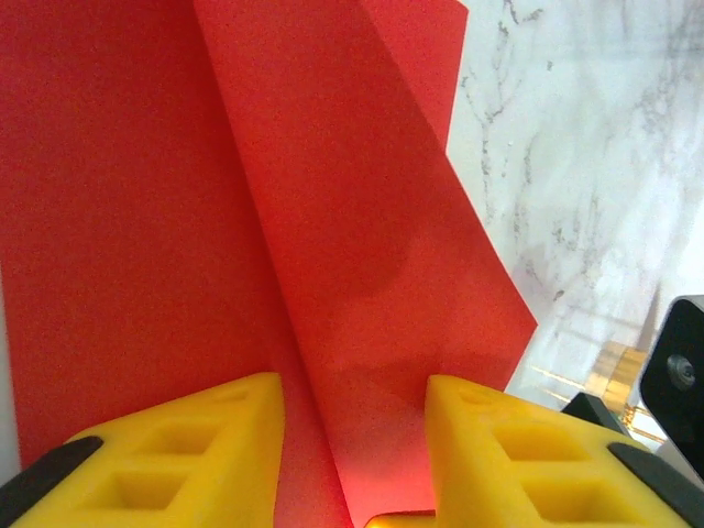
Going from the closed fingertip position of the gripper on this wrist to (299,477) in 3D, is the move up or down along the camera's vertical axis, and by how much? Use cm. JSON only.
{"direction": "down", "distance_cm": 2.2}

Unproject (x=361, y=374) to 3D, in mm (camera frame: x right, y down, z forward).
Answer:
(2, 26, 98)

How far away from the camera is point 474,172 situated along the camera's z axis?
0.135 metres

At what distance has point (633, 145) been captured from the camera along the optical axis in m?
0.273

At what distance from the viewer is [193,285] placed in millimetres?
71

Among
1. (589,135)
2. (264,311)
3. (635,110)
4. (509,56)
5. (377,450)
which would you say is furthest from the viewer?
(635,110)

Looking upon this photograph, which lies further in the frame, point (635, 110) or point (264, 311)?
point (635, 110)

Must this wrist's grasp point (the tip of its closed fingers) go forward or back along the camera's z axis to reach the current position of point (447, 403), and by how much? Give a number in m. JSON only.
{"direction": "back", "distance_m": 0.017}

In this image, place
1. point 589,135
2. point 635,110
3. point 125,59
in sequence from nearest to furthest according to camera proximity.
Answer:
1. point 125,59
2. point 589,135
3. point 635,110

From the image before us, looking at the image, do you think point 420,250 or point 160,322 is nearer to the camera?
point 160,322

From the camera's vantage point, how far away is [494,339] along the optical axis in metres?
0.108

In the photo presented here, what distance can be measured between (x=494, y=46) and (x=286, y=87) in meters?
0.083

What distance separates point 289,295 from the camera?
86 mm

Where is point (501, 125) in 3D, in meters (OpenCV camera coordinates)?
(0.049, -0.044, 0.140)

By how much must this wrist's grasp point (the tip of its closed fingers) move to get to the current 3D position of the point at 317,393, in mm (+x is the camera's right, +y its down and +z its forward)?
(-8, 0, 2)

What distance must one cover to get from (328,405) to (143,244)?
0.056m

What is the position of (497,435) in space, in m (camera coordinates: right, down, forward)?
(0.024, 0.028, 0.070)

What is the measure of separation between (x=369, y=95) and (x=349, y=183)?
0.054 ft

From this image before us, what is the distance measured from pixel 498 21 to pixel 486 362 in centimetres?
9.7

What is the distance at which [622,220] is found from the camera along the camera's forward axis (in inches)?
12.00

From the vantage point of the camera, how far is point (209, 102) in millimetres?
65

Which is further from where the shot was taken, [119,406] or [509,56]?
[509,56]

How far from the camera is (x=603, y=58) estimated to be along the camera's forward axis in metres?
0.194

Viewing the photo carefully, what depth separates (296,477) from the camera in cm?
10.1

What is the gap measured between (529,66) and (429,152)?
8.3cm

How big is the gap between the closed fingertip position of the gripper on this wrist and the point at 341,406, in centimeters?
0.7

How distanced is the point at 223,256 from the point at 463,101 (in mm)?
84
